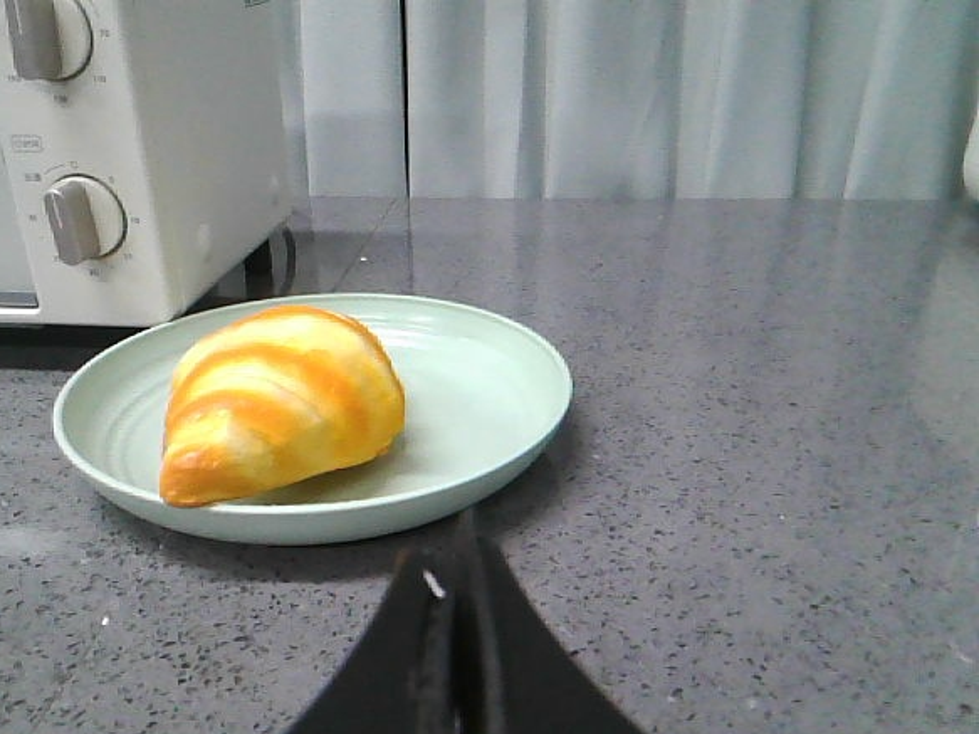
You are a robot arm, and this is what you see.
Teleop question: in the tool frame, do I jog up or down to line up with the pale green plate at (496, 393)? Down
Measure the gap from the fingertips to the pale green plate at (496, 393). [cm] 24.7 cm
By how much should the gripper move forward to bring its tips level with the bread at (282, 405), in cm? 14.1 cm
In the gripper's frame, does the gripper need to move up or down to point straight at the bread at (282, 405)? Down
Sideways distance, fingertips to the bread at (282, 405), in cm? Left by 5.2 cm
